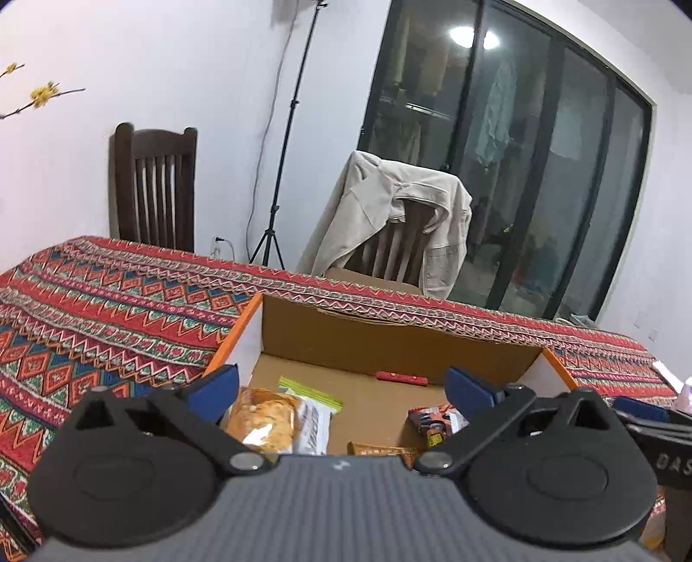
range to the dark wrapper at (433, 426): 23 centimetres
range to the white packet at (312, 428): 20 centimetres
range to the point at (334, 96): 149 centimetres
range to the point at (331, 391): 30 centimetres
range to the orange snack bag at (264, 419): 19 centimetres
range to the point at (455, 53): 154 centimetres
